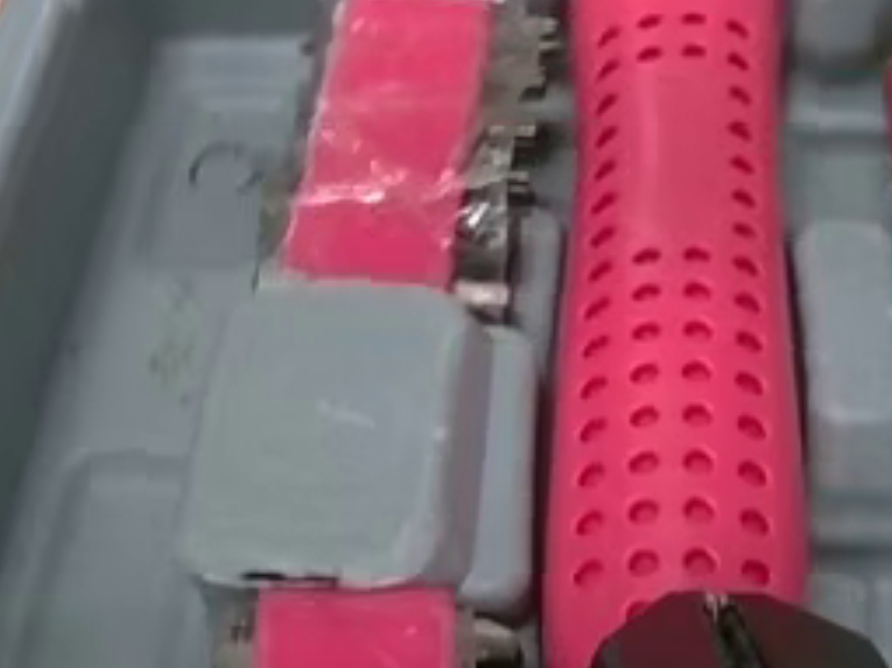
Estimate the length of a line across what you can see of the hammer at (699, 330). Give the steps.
Physical size ~ 2.1 cm
Edges: (561, 330), (792, 330)
Size in the image = 792 - 561 = 231 px
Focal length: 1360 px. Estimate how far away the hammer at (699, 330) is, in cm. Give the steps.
Depth = focal length * physical size / size in the image = 1360 * 2.1 / 231 = 12.4 cm
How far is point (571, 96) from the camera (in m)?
0.148
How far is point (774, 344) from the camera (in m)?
0.123
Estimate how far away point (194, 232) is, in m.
0.146
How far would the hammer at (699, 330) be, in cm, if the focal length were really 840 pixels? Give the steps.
Depth = focal length * physical size / size in the image = 840 * 2.1 / 231 = 7.6 cm
